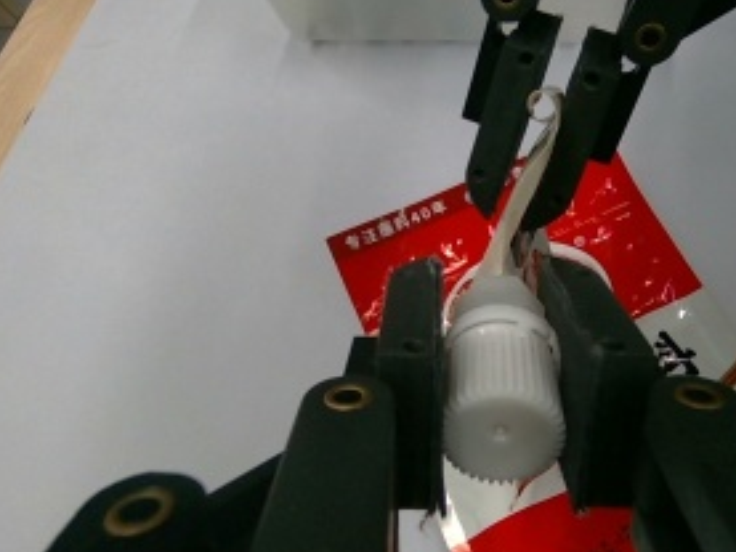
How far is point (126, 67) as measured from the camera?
42.0 centimetres

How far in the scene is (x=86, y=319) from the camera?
0.34 m

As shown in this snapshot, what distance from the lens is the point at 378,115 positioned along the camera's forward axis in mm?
347

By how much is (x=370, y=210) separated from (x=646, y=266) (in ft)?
0.48

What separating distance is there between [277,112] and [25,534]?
0.867 feet

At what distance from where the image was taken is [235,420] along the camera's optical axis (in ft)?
0.97

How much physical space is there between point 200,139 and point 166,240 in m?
0.07

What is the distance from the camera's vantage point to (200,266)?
0.34 m

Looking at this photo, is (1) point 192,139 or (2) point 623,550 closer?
(2) point 623,550

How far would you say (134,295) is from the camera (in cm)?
34.2

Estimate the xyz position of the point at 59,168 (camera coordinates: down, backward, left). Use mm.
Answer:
(-70, -398, 199)

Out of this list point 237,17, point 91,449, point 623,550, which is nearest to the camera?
point 623,550

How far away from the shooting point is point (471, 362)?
0.09 meters

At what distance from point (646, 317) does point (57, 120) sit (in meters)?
0.40

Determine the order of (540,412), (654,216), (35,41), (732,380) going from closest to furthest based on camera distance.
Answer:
(540,412) → (732,380) → (654,216) → (35,41)

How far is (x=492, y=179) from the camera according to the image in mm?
124

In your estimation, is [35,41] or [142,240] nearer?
[142,240]

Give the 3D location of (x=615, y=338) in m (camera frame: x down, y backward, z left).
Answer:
(0.008, -0.075, -0.033)

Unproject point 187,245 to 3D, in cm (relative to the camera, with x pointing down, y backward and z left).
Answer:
(-1.8, -34.7, 10.3)

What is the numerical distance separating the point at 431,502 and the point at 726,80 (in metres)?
0.32

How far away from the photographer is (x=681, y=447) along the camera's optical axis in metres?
0.06

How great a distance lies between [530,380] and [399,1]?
0.30 metres

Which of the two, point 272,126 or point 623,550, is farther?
point 272,126
